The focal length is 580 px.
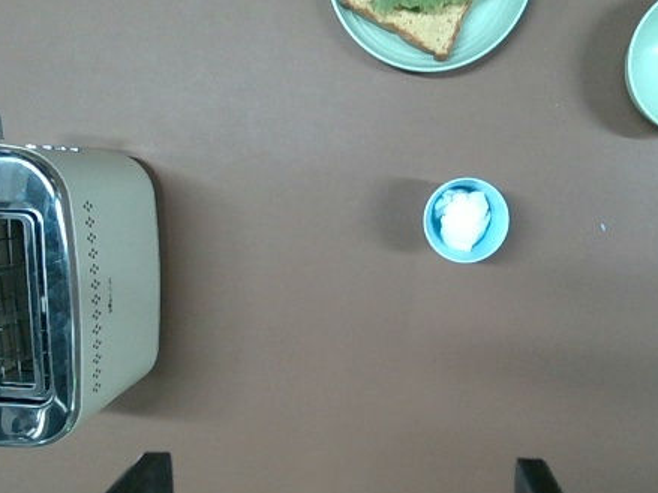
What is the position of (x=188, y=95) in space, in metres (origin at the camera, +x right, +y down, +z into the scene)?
(-0.145, -0.157, 0.627)

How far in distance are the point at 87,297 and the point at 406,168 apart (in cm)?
32.4

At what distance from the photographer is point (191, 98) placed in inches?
24.67

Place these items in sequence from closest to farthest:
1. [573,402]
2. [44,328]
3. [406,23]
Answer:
[44,328]
[406,23]
[573,402]

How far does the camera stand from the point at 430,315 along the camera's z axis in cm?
61.7

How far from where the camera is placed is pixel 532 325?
602mm

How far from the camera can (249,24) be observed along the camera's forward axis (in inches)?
23.96

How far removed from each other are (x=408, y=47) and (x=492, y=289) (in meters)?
0.26

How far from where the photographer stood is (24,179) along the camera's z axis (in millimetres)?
469

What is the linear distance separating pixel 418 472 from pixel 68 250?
0.43 meters

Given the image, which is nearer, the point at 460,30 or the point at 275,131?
the point at 460,30

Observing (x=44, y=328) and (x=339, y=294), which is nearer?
(x=44, y=328)

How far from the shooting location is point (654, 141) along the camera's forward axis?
56.2 centimetres

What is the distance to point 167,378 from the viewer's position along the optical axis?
2.197 feet

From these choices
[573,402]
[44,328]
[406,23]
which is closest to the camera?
[44,328]

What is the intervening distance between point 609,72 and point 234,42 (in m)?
0.38

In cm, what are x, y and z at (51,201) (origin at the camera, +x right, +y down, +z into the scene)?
(-21.3, -3.4, 46.9)

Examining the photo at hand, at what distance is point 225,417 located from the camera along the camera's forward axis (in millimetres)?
665

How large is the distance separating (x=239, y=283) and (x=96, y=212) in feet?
0.59

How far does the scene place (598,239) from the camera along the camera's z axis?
58.1 centimetres

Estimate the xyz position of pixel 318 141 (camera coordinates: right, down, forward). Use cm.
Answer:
(-1.0, -10.9, 61.3)

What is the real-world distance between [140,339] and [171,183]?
0.550 feet
